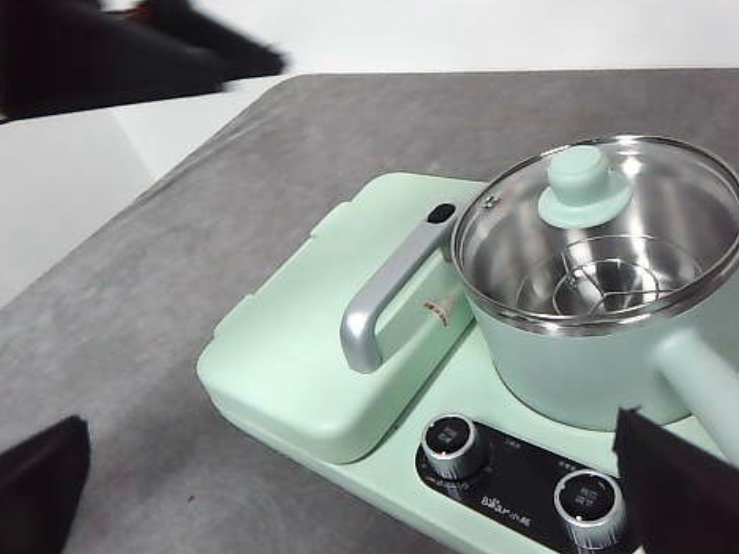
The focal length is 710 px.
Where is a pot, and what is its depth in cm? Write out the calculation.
Position in the image: (602, 256)
Edges: (574, 425), (656, 138)
Span in the image = √((656 − 574)² + (425 − 138)²) = 298 px
True span ≈ 17.5 cm
Distance from the camera = focal length × true span ÷ span in the image = 710 × 17.5 ÷ 298 = 41.7 cm
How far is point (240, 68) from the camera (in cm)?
33.2
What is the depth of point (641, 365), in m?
0.355
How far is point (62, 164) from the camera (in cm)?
164.0
